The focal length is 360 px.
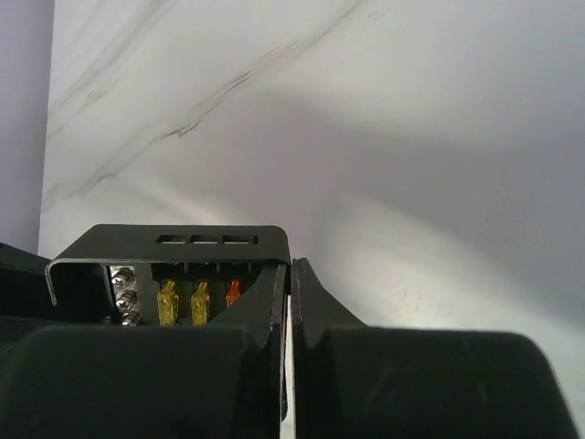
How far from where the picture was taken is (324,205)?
21.1 centimetres

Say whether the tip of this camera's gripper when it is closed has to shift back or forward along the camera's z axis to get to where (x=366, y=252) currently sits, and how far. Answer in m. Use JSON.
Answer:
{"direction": "forward", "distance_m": 0.044}

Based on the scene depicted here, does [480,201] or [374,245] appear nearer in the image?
[480,201]

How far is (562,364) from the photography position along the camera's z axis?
138mm

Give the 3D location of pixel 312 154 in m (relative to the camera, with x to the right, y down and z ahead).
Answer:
(0.010, -0.041, 0.216)

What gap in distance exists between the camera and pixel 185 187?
30.4 cm

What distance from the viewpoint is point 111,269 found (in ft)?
0.491

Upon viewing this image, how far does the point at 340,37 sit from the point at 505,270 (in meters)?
0.148

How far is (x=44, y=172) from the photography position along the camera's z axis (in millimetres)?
574

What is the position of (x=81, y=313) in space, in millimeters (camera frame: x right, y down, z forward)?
(-92, 39, 153)

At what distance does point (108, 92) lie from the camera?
40.3 centimetres

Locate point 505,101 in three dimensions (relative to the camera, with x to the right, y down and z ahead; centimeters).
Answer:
(8.8, -5.0, 14.9)

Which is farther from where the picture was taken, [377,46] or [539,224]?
[377,46]

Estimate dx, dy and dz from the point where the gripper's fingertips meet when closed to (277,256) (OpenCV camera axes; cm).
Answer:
(-0.1, -0.5, -1.5)

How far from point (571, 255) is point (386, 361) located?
0.143m

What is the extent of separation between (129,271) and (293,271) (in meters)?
0.072

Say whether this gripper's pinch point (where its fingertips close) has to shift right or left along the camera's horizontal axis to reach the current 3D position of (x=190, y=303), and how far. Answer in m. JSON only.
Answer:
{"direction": "left", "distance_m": 0.037}

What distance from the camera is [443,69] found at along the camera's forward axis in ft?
0.542

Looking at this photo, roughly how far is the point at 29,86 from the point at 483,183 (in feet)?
2.174

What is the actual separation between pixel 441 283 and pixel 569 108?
0.087m

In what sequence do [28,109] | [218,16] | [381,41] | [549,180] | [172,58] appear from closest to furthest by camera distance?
[549,180]
[381,41]
[218,16]
[172,58]
[28,109]

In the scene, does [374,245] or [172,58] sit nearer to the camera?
[374,245]

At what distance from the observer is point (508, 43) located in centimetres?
14.8

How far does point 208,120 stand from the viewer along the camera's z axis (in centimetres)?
28.1

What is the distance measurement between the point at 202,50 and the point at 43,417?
302 millimetres

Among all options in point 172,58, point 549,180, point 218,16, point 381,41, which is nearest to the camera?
point 549,180

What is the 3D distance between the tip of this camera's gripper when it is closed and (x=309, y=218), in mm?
73
